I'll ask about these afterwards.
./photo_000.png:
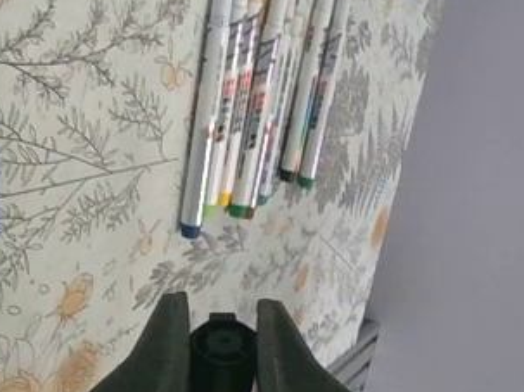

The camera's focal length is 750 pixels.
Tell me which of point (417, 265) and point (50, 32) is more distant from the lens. point (417, 265)
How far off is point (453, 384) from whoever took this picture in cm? 76.2
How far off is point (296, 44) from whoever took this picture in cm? 39.1
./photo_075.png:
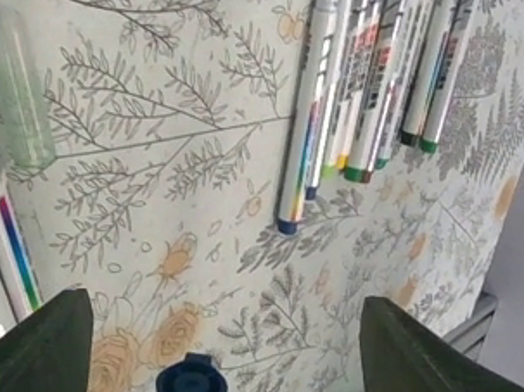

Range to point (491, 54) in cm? 49.1
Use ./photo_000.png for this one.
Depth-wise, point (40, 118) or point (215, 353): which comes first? point (215, 353)
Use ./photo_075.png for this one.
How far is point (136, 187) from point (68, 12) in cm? 6.9
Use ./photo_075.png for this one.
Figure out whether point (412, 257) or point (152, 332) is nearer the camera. point (152, 332)
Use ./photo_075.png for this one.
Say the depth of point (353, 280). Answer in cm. 43.9
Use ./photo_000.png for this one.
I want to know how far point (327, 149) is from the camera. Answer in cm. 50.8
